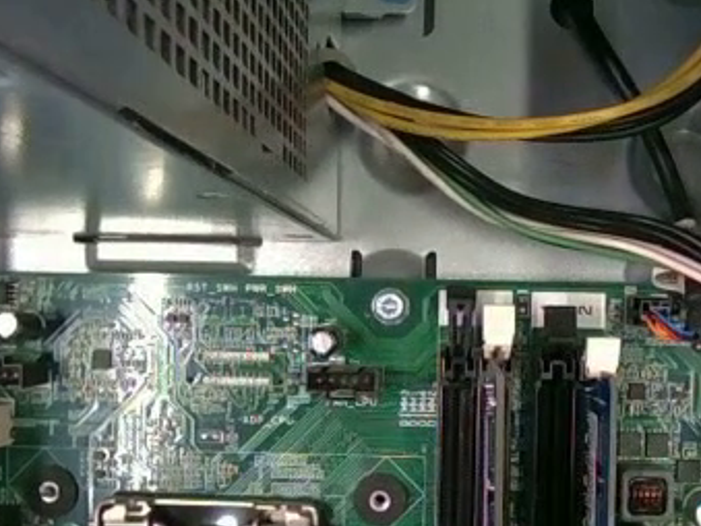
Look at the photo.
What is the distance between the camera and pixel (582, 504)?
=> Approx. 158 millimeters
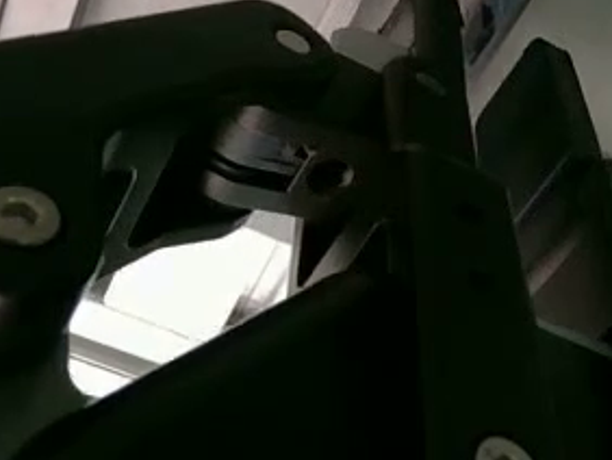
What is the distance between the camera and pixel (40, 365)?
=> Approx. 78 millimeters
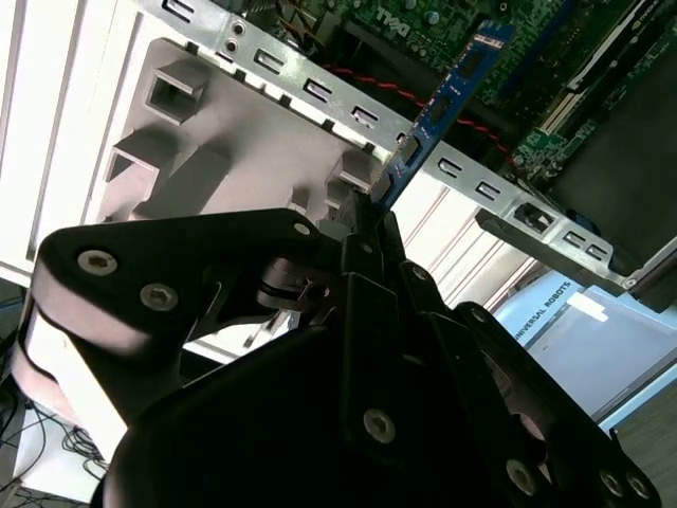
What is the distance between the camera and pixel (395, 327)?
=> Approx. 92 millimeters
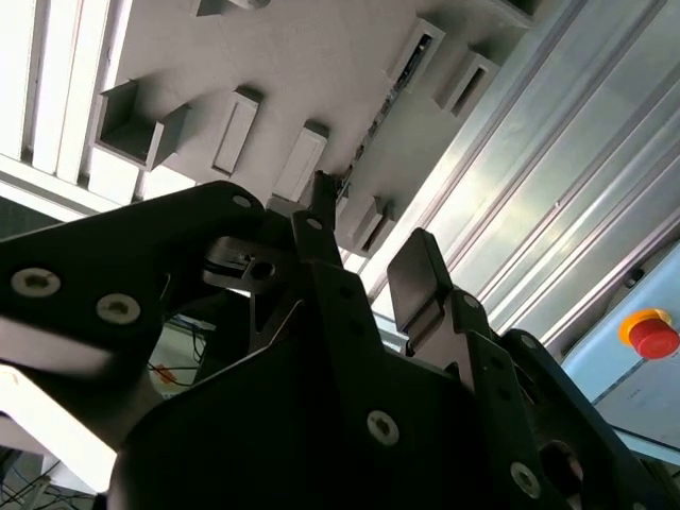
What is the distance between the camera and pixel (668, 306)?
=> Approx. 302 millimeters
